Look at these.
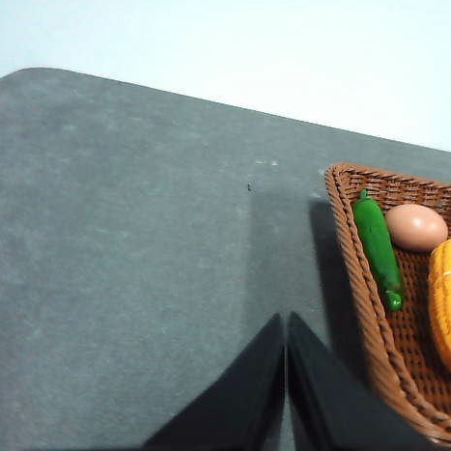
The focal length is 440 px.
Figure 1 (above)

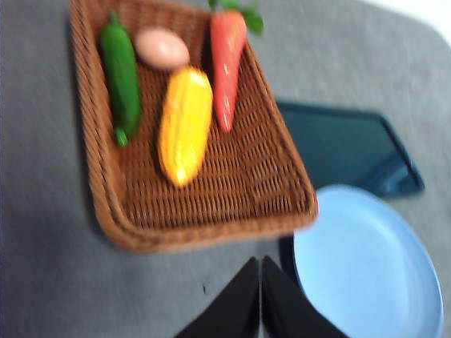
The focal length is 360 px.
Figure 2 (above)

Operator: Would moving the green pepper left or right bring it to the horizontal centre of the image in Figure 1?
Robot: left
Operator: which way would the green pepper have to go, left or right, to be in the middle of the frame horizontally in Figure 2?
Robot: right
